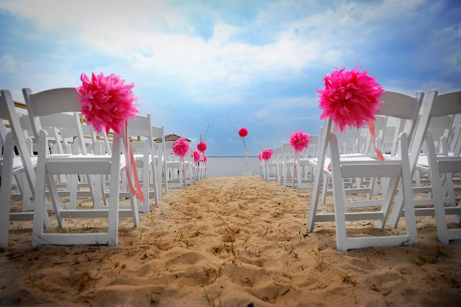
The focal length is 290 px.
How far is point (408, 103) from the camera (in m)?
1.374
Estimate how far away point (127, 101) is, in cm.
140.9
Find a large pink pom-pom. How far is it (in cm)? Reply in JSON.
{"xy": [350, 98], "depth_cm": 129.9}
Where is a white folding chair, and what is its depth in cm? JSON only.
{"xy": [368, 170], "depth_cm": 140.1}
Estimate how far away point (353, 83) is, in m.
1.310
